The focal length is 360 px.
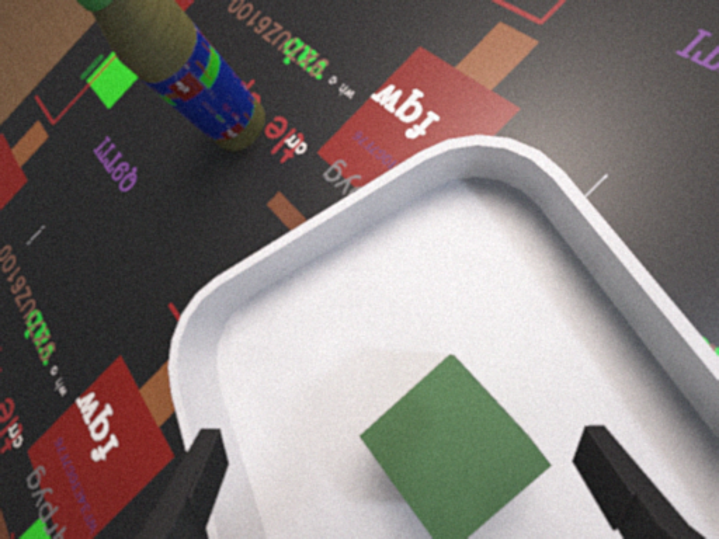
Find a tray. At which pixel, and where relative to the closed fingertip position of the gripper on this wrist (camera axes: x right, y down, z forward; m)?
(420, 296), offset (0.026, -0.030, 0.122)

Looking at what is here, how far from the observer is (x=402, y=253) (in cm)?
22.7

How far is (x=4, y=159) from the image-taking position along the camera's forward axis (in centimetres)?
38.3

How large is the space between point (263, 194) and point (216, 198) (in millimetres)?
42

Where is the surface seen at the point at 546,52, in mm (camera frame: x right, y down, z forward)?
(123, -142, 233)

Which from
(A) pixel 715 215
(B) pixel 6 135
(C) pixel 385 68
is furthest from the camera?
(B) pixel 6 135

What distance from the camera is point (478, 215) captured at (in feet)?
0.716

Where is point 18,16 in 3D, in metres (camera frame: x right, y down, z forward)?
(-1.764, -1.313, 1.842)

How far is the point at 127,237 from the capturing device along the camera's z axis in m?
0.304

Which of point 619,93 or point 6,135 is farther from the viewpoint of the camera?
point 6,135

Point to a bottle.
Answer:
(180, 68)

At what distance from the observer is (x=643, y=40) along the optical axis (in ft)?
0.711

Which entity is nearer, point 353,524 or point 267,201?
point 353,524

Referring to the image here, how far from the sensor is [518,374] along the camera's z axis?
19.2 centimetres

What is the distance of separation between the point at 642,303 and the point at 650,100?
13.0 cm

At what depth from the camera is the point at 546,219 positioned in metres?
0.206

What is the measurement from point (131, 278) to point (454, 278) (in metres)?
0.256

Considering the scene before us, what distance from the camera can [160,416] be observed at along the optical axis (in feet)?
0.833

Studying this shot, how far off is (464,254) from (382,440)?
11.6 centimetres

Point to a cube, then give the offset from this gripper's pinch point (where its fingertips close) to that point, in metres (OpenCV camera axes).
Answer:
[454, 451], offset (0.027, 0.027, 0.050)
